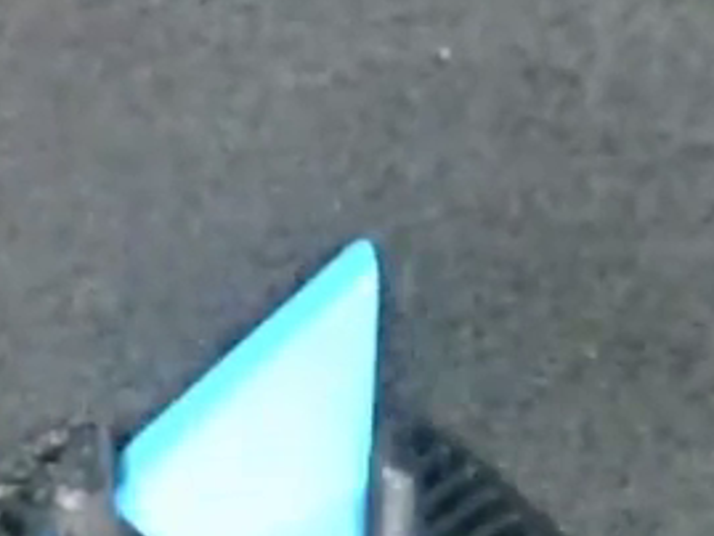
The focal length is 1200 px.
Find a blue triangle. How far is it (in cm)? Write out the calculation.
Pixel: (248, 476)
Edge pixels: (125, 452), (369, 464)
Apparent size = √((369 - 125)² + (464 - 452)²) = 244 px
Physical size ≈ 2.4 cm
Depth = focal length × physical size / apparent size = 1200 × 2.4 / 244 = 11.8 cm
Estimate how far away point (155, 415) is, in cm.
12.1
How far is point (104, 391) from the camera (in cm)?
12.0
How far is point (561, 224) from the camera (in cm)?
11.4
